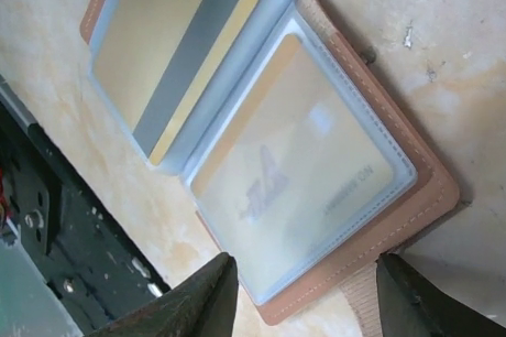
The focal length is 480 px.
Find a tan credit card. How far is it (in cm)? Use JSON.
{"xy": [293, 172], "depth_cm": 15.7}
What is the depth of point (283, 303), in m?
0.180
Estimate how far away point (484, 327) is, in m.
0.088
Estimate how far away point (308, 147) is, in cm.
15.0
